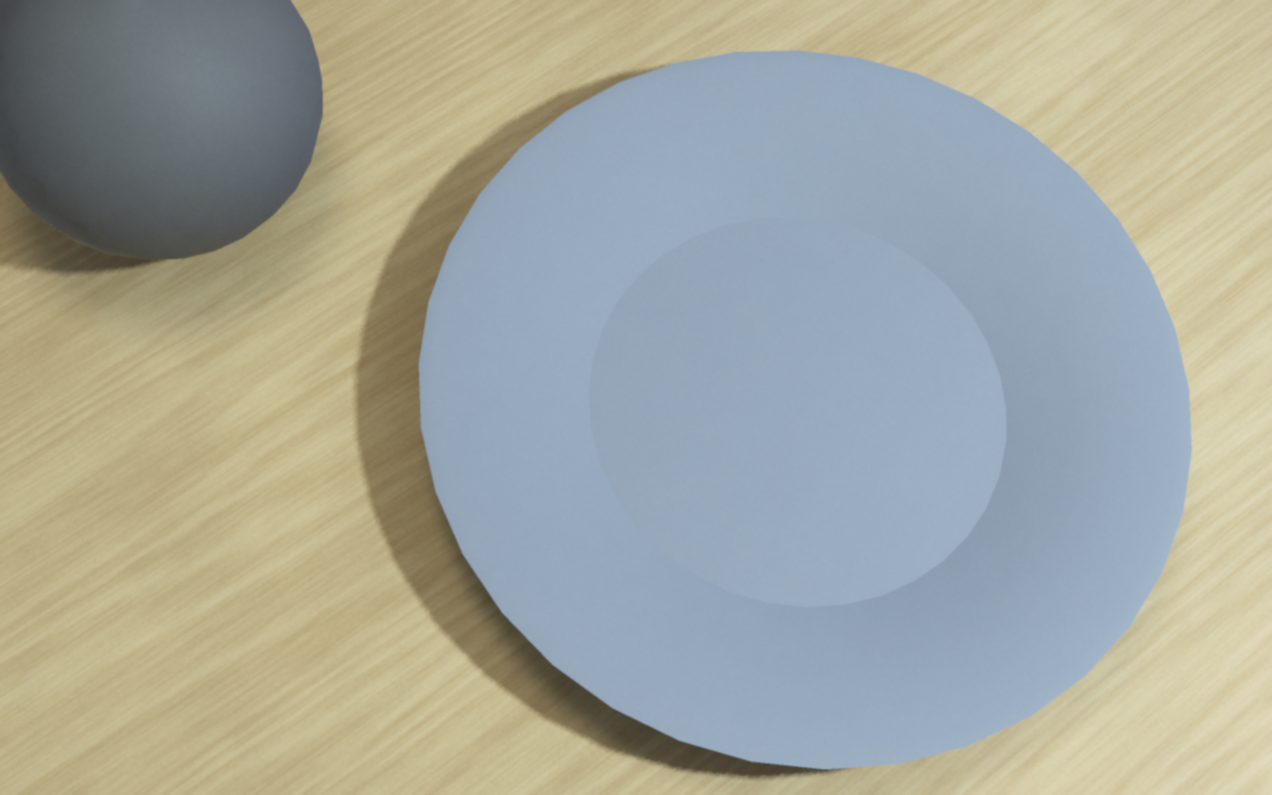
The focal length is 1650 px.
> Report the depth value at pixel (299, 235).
I'd estimate 35.7 cm.
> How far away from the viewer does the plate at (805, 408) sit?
About 34.5 cm from the camera.
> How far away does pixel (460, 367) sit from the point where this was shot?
Maybe 33.0 cm.
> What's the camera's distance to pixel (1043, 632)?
Roughly 31.9 cm from the viewpoint.
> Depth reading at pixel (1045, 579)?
The camera is 32.6 cm from pixel (1045, 579).
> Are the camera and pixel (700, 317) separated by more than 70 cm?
no
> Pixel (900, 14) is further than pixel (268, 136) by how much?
I'd say 7.8 cm.
